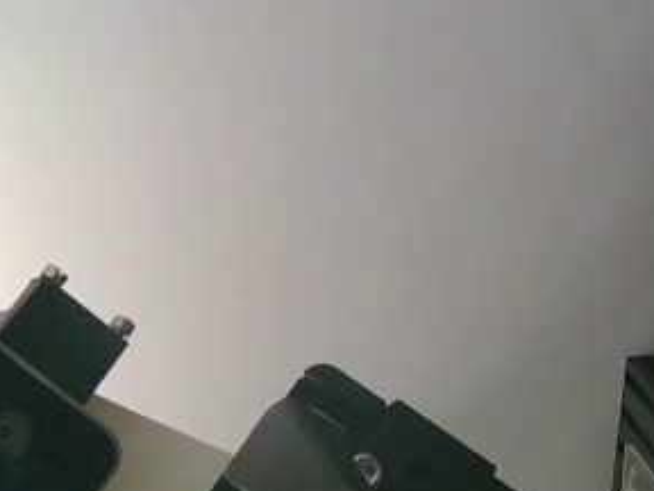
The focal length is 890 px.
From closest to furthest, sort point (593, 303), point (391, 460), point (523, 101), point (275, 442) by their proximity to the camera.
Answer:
point (275, 442)
point (391, 460)
point (523, 101)
point (593, 303)

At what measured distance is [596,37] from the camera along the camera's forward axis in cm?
60.6

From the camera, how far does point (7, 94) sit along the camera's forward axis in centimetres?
60.8

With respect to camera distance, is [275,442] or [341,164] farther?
[341,164]

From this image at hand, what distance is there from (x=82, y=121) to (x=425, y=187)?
0.240 meters

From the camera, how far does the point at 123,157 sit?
2.038ft

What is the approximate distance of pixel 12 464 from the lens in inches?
6.44

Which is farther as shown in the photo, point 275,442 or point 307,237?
point 307,237

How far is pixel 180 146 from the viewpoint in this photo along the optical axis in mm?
620

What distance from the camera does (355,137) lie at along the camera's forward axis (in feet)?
2.038

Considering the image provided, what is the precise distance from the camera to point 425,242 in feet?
2.106

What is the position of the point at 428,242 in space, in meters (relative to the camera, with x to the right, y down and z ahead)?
(0.073, -0.002, 0.642)

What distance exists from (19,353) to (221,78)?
0.460 m

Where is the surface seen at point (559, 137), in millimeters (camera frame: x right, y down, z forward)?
(163, -75, 624)

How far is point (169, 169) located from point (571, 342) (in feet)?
1.056

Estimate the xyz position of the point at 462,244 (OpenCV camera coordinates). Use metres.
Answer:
(0.098, 0.000, 0.643)

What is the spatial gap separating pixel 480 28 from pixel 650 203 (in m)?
0.177

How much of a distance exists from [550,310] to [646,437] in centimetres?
11.4

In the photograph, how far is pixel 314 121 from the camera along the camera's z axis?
0.618 m

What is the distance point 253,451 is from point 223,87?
47.3cm

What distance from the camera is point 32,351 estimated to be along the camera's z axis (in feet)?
0.557

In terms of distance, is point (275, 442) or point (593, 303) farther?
point (593, 303)

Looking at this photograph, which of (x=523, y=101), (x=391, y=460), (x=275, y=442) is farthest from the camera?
(x=523, y=101)
